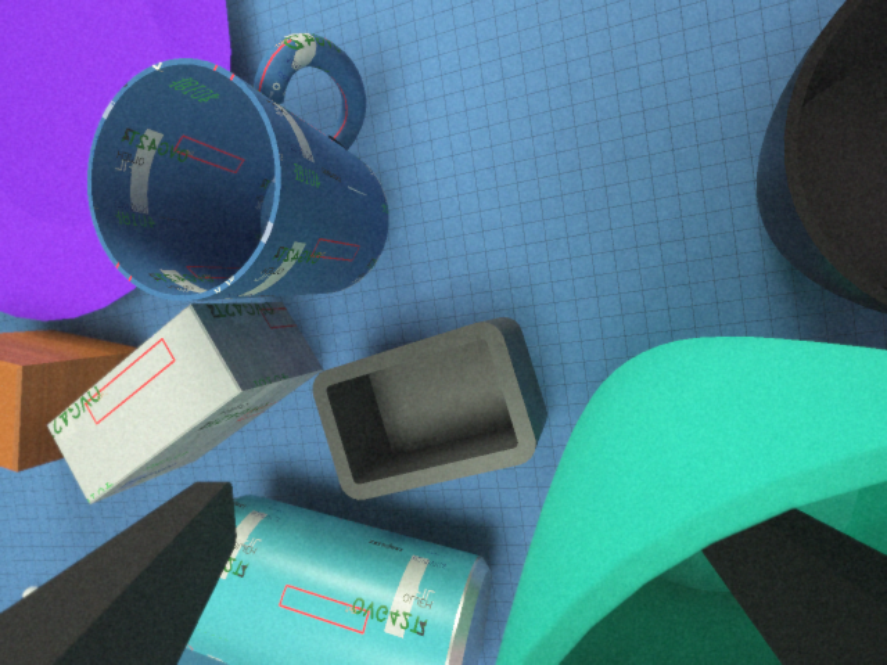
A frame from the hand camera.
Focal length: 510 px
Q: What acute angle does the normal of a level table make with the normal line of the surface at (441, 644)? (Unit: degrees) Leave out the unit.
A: 33
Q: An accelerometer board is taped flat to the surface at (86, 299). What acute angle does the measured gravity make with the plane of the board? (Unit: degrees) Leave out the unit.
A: 70
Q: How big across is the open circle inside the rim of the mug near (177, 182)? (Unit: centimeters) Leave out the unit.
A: 7.1
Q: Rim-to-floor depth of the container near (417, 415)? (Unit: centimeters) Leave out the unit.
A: 4.0
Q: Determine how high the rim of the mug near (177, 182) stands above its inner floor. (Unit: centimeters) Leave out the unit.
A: 8.7
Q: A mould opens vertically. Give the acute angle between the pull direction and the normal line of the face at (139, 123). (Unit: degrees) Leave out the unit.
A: 89
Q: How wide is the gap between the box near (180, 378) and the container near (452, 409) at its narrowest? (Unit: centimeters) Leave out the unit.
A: 2.1
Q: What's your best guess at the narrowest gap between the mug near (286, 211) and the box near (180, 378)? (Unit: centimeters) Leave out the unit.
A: 0.8
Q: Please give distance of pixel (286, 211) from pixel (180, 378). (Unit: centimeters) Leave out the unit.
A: 8.9
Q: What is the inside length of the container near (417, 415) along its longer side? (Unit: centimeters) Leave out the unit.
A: 6.7
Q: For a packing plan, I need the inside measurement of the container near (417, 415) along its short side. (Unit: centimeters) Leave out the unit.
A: 4.0
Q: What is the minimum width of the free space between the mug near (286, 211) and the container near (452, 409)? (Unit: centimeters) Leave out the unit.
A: 3.4
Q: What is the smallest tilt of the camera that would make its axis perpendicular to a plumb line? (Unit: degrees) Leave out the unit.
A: 73
